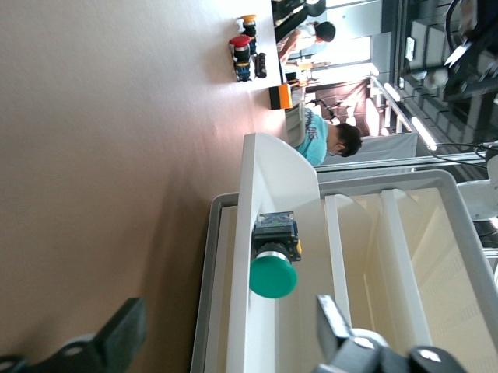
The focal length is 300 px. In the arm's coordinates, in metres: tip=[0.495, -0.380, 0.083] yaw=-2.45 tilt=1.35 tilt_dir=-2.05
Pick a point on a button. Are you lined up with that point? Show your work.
Button: pixel (272, 273)
Where the gripper would land, going straight down: (90, 303)
Error right in the image ≈ 0.065 m
Error up in the image ≈ 0.017 m
Image right, in the arm's axes = (cos(yaw), sin(yaw)) = (cos(-2.45), sin(-2.45)) = (-0.770, -0.638)
Image up, in the arm's axes = (-sin(yaw), cos(yaw)) = (0.638, -0.770)
Move = error right × image right + error up × image up = 0.065 × (-0.770, -0.638) + 0.017 × (0.638, -0.770) = (-0.039, -0.055) m
Target = tip + move = (0.495, -0.380) + (-0.039, -0.055) = (0.456, -0.435) m
Length of the move = √((-0.039)² + (-0.055)²) = 0.067 m
Lined up (within 0.02 m)? 0.067 ≥ 0.02, so no
